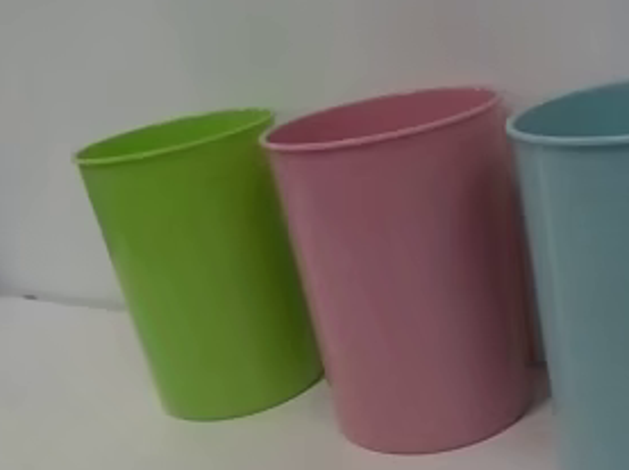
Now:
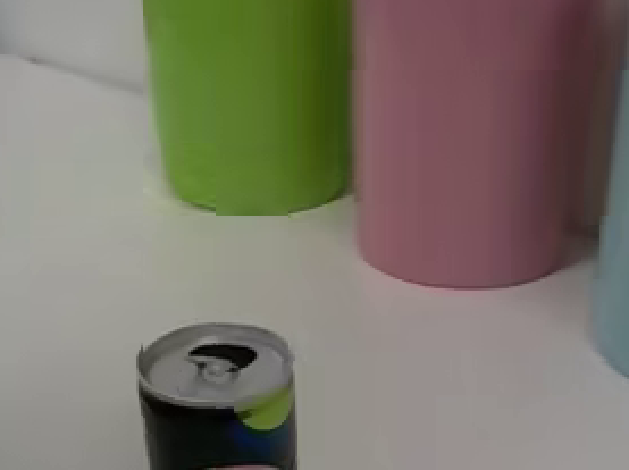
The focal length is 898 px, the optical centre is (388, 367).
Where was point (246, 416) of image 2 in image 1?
out of view
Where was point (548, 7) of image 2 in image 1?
[452, 195]
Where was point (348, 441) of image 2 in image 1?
out of view
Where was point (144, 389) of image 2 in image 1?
out of view
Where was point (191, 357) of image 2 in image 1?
out of view
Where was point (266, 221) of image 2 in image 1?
[256, 418]
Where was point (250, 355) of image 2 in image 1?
out of view
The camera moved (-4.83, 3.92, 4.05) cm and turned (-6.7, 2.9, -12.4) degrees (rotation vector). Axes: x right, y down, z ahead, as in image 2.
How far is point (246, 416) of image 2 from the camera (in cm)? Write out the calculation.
Match in image 1: out of view, so can't triangulate
Depth ≈ 28.6 cm
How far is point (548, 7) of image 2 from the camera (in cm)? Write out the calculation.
Match in image 1: (452, 195)
Lens distortion: small
Without the rotation = (452, 195) rotated by (6.7, -2.9, 12.4) degrees = (456, 98)
Parallax in x = 456 - 548 = -92 px
Pixels from centre = 456 - 388 = 68 px
Depth = (focal length × move right - pixels from centre × move ahead) / parallax = (898 × (-4.83) - 68 × 4.05) / (-92) = (-4337.34 - 275.4) / (-92) = -4612.74 / (-92) = 50.1 cm
